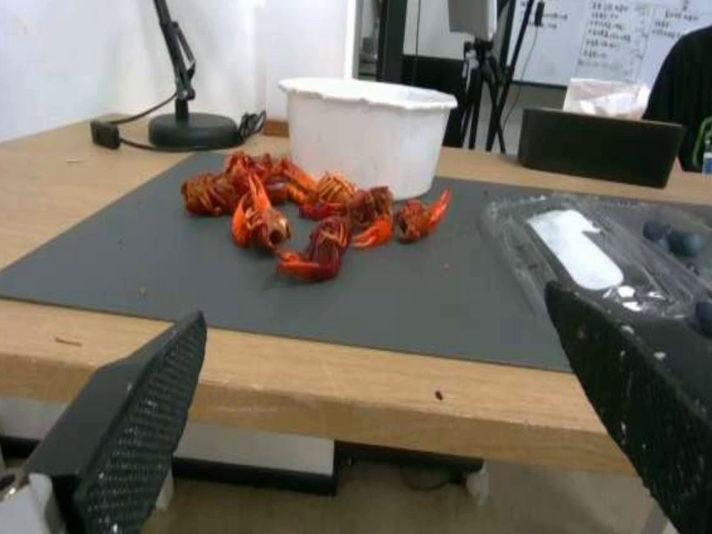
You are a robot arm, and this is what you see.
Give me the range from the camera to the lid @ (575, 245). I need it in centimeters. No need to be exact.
35 centimeters.
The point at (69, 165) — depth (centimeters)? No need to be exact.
51 centimeters.
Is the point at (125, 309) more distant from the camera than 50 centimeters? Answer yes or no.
No.
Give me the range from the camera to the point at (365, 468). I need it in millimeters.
1242 millimeters.
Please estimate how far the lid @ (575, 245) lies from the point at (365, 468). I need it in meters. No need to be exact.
1.02 meters.
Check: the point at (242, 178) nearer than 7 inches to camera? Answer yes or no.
No.
